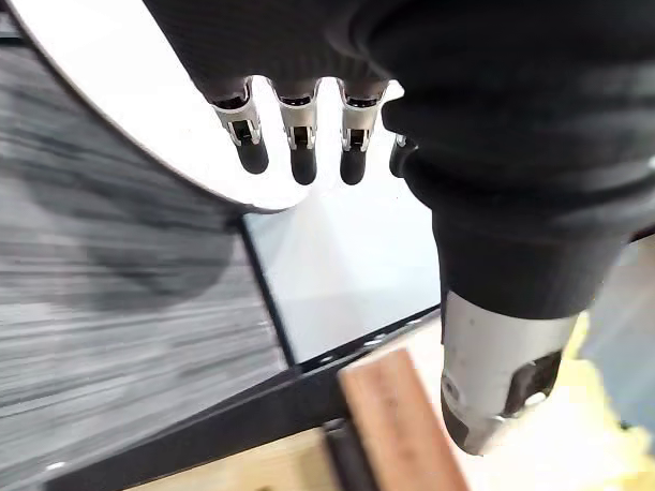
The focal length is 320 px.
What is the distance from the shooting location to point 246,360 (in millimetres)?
930

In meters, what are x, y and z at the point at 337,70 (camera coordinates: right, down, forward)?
(0.003, -0.044, 0.083)

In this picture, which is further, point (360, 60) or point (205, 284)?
point (205, 284)

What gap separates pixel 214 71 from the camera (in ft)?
0.296

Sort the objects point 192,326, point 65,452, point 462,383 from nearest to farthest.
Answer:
1. point 462,383
2. point 65,452
3. point 192,326

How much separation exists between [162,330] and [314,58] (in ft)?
2.787

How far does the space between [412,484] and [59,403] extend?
68.4 centimetres

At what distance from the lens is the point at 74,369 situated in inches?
24.91

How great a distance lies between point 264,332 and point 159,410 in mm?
351

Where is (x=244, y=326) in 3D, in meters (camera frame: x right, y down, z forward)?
(-0.245, 0.242, 0.966)

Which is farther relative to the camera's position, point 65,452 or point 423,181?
point 65,452

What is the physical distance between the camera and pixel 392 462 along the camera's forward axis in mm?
215

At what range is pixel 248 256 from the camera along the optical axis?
3.506 ft

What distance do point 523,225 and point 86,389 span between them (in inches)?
32.09

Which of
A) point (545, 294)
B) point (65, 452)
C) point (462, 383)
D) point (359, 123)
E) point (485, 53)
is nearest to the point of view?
point (485, 53)

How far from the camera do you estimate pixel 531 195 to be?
57 mm

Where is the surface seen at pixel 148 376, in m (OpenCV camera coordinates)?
(-0.399, 0.294, 0.729)

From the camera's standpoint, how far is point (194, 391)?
2.608 feet

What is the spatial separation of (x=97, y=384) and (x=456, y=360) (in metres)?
0.784

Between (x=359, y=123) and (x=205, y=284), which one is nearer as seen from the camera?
(x=359, y=123)

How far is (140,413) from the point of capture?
0.692 m

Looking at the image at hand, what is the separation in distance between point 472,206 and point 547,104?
0.021m

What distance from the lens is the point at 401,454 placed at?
0.214 m
